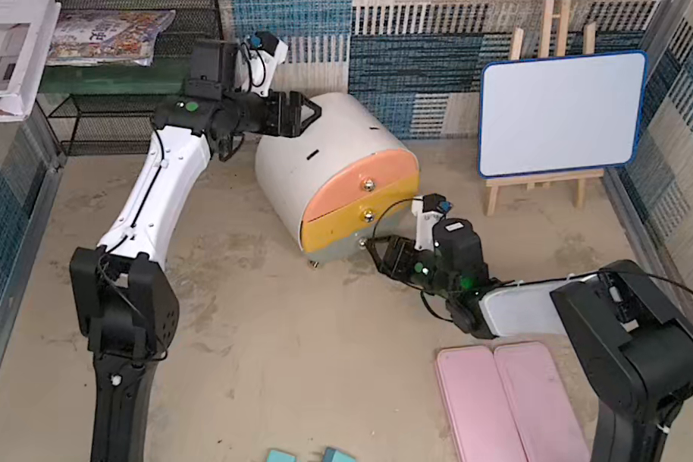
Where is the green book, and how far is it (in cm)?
(90, 80), 95.2 cm
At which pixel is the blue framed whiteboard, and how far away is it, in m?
(576, 110), 1.024 m
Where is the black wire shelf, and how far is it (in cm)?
(86, 124), 120.5 cm
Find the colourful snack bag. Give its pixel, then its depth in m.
(81, 36), 0.857 m
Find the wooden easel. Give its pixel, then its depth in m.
(563, 4), 0.967 m
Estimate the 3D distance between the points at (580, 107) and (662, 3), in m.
0.232
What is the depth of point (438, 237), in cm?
79.9
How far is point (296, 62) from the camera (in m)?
1.121
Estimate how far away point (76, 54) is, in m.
0.831
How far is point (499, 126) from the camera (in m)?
1.043
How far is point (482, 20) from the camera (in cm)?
105.4
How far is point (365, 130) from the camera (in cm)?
91.2
